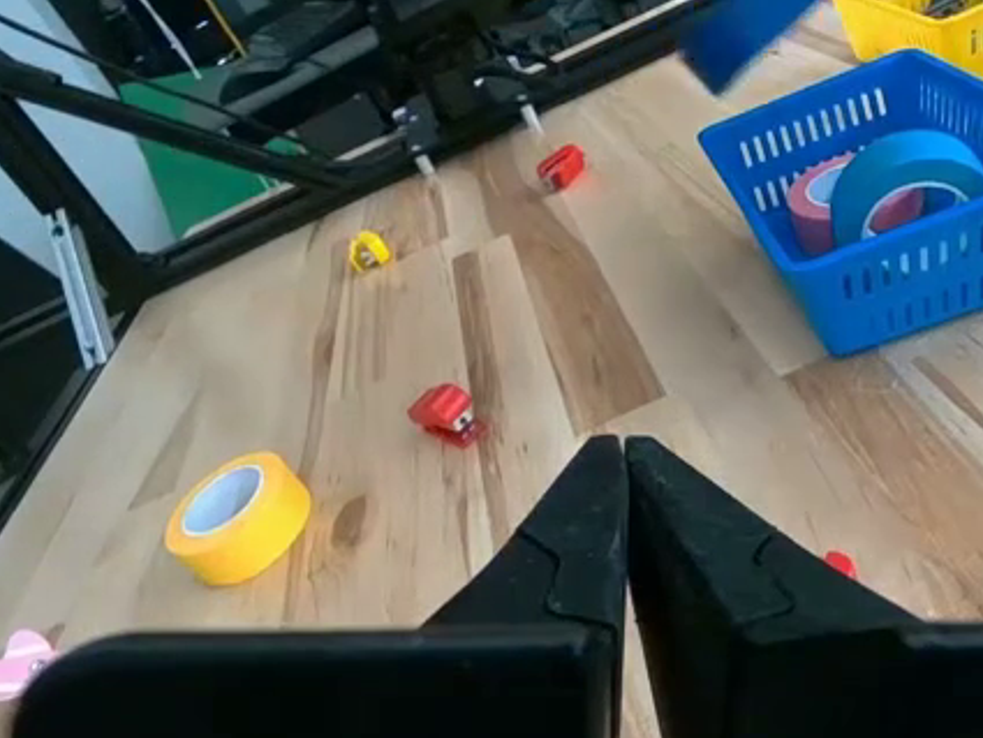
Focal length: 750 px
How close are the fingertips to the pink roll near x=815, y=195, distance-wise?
26.7 cm.
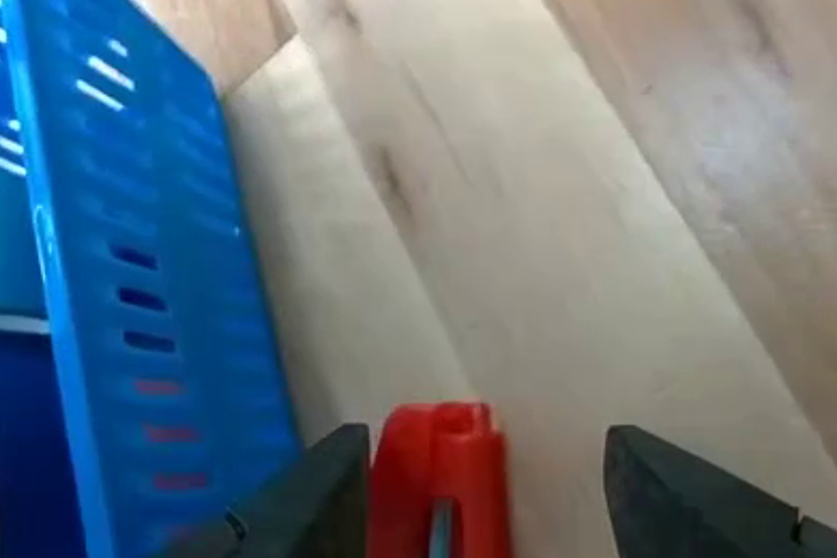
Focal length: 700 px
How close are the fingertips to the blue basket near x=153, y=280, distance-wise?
6.2 cm.
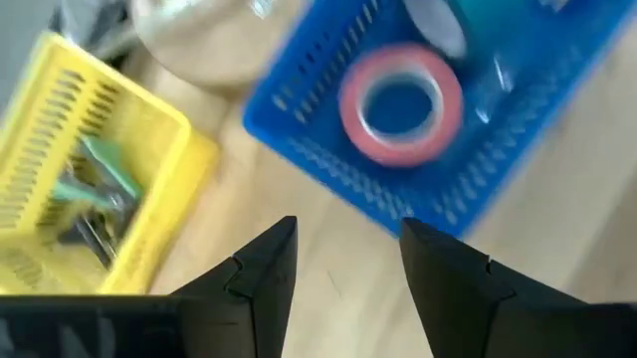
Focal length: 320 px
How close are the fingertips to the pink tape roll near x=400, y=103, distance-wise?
9.3 cm.
